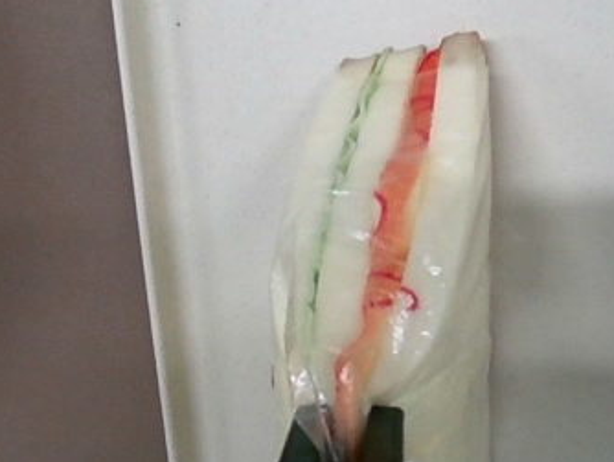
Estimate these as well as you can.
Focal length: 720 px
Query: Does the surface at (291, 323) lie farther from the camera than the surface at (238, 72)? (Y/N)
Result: N
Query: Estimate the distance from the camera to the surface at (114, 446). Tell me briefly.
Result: The depth is 287 millimeters.
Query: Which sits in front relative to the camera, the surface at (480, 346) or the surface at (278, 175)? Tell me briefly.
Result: It's the surface at (480, 346).
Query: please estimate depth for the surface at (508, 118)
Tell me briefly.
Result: 210 millimeters.
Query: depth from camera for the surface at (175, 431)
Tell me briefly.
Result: Maybe 264 millimeters.
